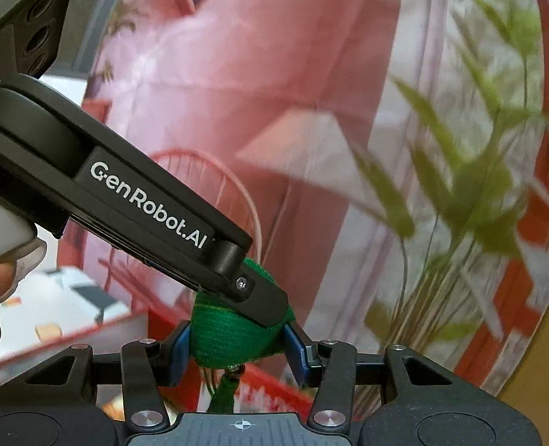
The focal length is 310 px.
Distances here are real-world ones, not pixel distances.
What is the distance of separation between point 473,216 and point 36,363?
22.30 inches

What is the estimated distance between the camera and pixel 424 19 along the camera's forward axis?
1.308ft

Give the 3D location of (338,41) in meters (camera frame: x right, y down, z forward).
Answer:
(0.119, -0.318, 0.466)

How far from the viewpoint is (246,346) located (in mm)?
113

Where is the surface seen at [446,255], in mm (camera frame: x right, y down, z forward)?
(262, 42, 416)

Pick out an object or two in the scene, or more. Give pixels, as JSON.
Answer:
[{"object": "green tassel", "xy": [225, 392]}]

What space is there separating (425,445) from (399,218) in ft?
1.439

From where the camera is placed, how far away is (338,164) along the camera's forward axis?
18.97 inches

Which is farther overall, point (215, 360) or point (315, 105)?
point (315, 105)

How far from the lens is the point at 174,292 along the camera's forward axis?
63.1cm

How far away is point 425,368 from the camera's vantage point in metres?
0.074

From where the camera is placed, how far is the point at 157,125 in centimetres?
64.0

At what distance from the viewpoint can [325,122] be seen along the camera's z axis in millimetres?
486

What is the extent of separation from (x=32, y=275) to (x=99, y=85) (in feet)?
1.872

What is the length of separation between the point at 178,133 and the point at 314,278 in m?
0.403

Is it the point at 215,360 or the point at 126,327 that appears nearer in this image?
the point at 215,360

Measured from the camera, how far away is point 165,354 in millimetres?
91

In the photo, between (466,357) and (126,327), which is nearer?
(126,327)
